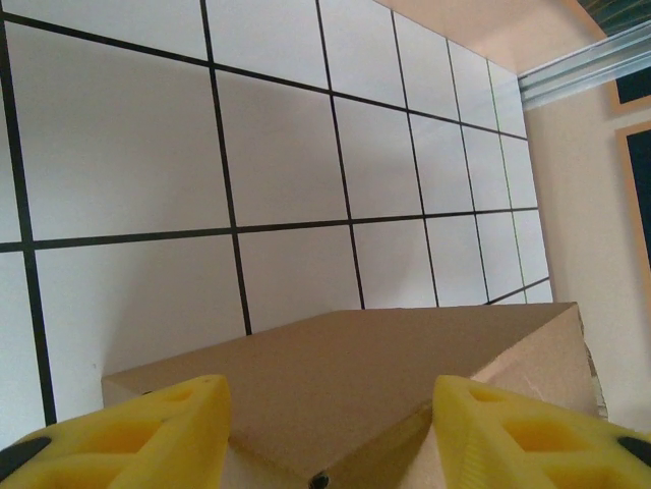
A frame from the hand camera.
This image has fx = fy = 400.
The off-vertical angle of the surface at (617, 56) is 2°.
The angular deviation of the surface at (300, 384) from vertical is 1°.
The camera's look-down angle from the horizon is 47°.
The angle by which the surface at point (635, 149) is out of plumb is 3°.
